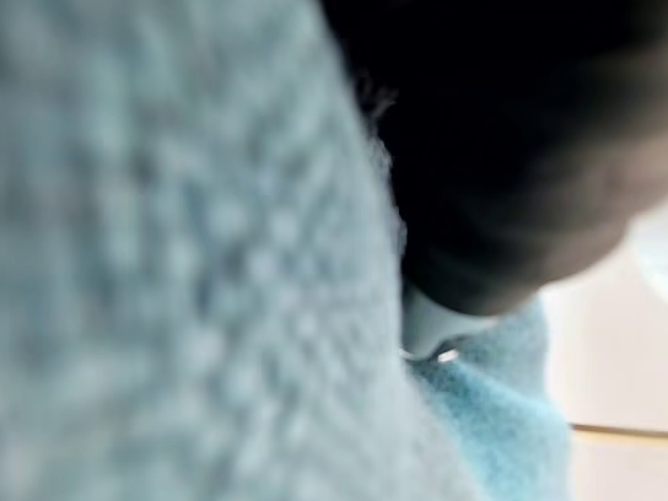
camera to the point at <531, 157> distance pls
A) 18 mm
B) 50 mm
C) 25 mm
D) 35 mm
B)

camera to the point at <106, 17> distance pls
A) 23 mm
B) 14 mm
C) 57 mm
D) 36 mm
D)

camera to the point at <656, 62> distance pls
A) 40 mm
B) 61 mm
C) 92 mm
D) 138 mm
A)

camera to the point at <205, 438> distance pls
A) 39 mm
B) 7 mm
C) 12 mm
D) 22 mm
A)

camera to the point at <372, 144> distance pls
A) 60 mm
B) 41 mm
A)

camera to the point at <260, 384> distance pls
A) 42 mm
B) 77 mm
A)

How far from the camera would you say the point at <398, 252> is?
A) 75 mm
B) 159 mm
A)

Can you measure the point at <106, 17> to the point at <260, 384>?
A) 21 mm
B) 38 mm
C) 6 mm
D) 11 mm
B)

